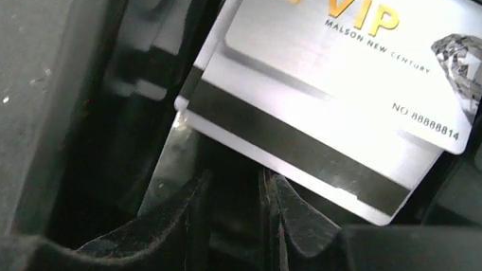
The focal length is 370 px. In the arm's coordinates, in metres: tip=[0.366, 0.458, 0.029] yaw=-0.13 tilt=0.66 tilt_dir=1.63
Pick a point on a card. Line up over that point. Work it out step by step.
Card: at (335, 21)
Spot straight below the gripper: (236, 173)
Error right in the picture ≈ 0.035 m
Error up in the picture ≈ 0.059 m
Picture right, in the arm's axes = (cos(yaw), sin(yaw)) = (cos(-0.13), sin(-0.13)) = (0.992, -0.130)
Picture up, in the arm's axes = (-sin(yaw), cos(yaw)) = (0.130, 0.992)
Move = error right · picture right + error up · picture up = 0.035 · (0.992, -0.130) + 0.059 · (0.130, 0.992) = (0.042, 0.054) m
Goal = tip + move = (0.366, 0.458) + (0.042, 0.054) = (0.408, 0.512) m
Distance to move = √(0.042² + 0.054²) = 0.068 m
Lined up to begin with (within 0.02 m)? 0.068 ≥ 0.02, so no
